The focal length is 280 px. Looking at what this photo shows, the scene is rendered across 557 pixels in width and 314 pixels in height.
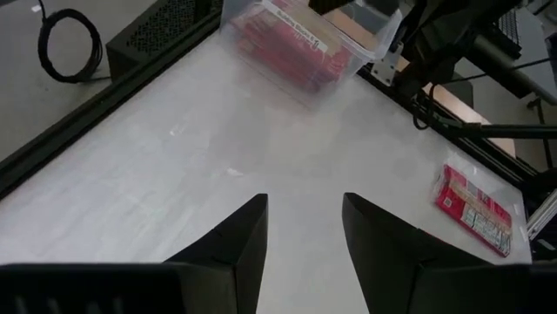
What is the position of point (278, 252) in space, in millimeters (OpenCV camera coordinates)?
(-3, 115, 349)

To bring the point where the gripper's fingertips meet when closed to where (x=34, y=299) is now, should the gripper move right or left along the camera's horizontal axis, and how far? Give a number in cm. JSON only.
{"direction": "left", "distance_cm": 4.3}

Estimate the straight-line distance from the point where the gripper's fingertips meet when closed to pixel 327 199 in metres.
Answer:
0.313

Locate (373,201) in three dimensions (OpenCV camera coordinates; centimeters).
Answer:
(14.8, 6.7, 44.6)

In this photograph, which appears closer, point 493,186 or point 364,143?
point 364,143

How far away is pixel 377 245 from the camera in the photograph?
0.255 feet

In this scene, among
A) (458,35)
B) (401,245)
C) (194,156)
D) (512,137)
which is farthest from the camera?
(512,137)

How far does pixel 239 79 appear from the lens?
0.455m

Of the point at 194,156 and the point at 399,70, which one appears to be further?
the point at 399,70

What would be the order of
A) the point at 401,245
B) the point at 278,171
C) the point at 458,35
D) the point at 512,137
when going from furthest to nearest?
the point at 512,137, the point at 458,35, the point at 278,171, the point at 401,245

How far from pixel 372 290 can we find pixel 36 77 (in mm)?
1547

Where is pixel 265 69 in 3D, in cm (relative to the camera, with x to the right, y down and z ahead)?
(-2.7, -15.6, 48.8)

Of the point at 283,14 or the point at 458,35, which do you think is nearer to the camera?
the point at 283,14

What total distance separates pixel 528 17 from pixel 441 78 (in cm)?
79.3

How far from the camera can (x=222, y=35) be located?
48.5cm

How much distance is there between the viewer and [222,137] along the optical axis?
395 mm

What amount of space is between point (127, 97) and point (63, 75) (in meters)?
1.097

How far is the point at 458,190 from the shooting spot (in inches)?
20.26

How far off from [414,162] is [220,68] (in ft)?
1.271

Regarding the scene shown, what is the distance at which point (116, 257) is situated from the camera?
28.2 cm

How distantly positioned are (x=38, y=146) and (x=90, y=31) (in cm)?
116.1

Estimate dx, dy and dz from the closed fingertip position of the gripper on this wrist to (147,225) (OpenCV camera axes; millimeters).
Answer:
(-156, 53, 197)

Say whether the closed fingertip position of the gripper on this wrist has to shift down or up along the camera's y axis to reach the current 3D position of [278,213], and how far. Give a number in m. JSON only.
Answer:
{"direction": "down", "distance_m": 0.051}

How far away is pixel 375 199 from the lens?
45.0 cm

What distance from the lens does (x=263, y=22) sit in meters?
0.423

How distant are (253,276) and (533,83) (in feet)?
3.404

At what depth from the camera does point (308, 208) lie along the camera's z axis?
395 millimetres
